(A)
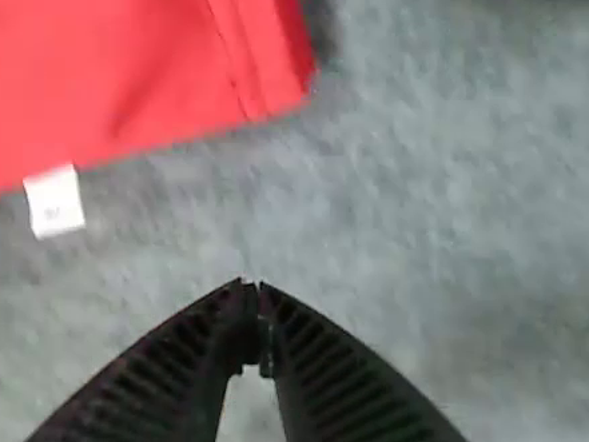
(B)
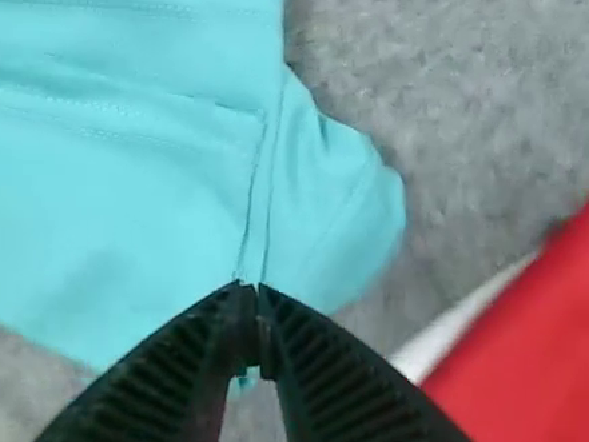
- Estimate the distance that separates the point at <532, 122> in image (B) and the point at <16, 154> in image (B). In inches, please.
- 6.4 inches
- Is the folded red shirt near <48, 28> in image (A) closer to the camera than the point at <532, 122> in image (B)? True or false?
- True
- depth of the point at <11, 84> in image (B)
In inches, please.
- 6.4 inches
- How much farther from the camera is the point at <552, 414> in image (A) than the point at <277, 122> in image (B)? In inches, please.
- 1.9 inches
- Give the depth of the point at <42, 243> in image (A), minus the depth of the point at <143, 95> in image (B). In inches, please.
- 1.4 inches
